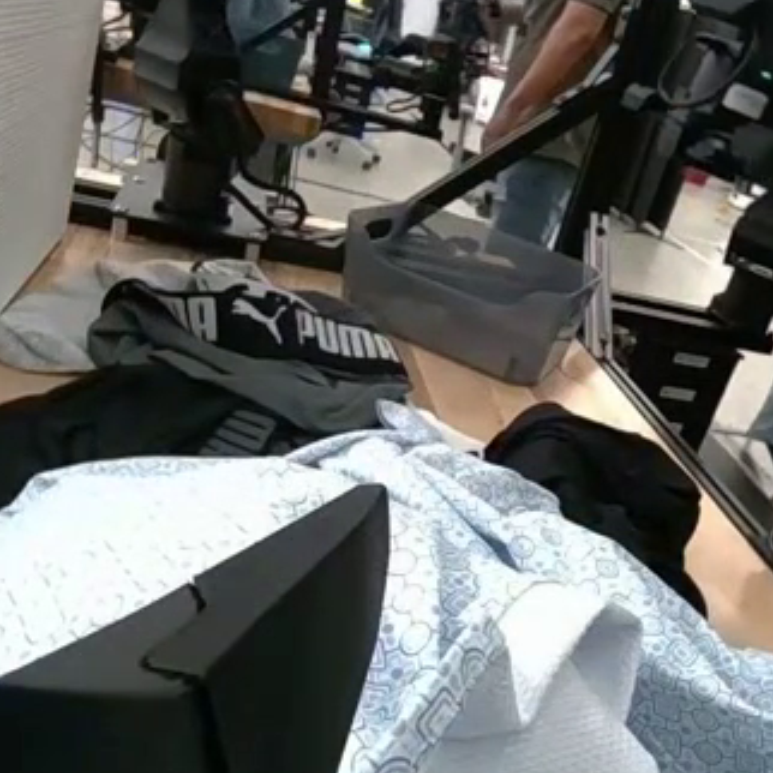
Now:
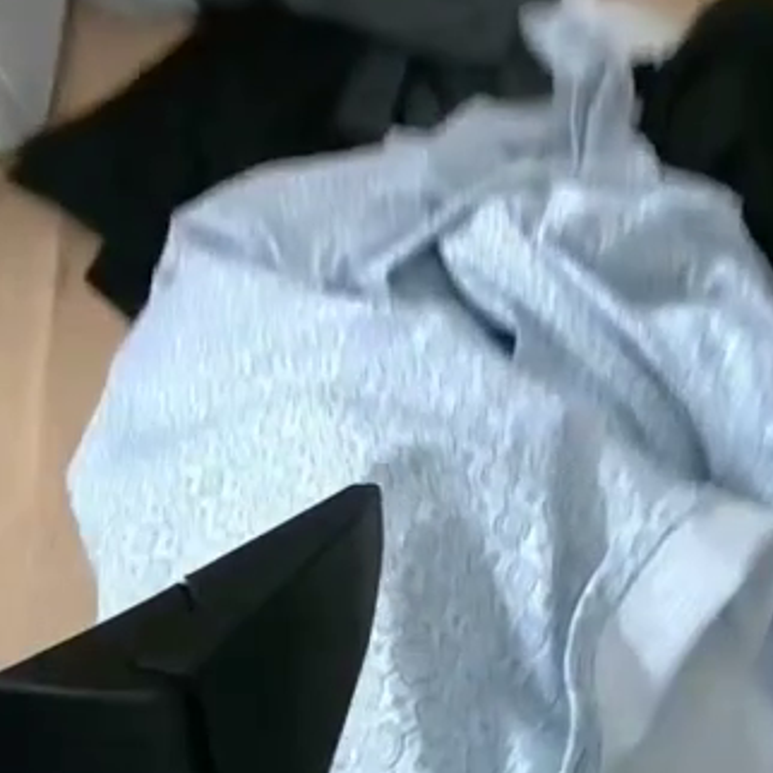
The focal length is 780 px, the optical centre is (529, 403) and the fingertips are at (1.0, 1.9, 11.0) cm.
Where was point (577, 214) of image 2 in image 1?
[439, 453]
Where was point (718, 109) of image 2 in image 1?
[533, 458]
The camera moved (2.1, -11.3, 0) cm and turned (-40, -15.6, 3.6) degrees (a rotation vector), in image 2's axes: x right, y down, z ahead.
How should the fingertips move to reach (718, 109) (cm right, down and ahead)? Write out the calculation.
Match in image 1: (533, 458)
Lens distortion: small
With the camera's turn undone = (533, 458) rotated by (40, 15.6, -3.6) degrees = (772, -189)
Shift in y = -189 − 109 = -298 px
Pixels from centre = -189 − 403 = -592 px
Depth = (focal length × move down − pixels from centre × move ahead) ÷ shift = (780 × (-11.3) − (-592) × 0) ÷ (-298) = (-8814 − 0) ÷ (-298) = -8814 ÷ (-298) = 29.6 cm
Right of the camera = (x − centre x) × depth ÷ focal length = (718 − 529) × 29.6 ÷ 780 = 7.2 cm
Down from the camera = (y − centre y) × depth ÷ focal length = (109 − 403) × 29.6 ÷ 780 = -11.2 cm
From the fingertips = (right, down, depth) − fingertips = (7.2, -11.2, 29.6) − (1.0, 1.9, 11.0) = (6.2, -13.1, 18.6) cm
Between the fingers? no
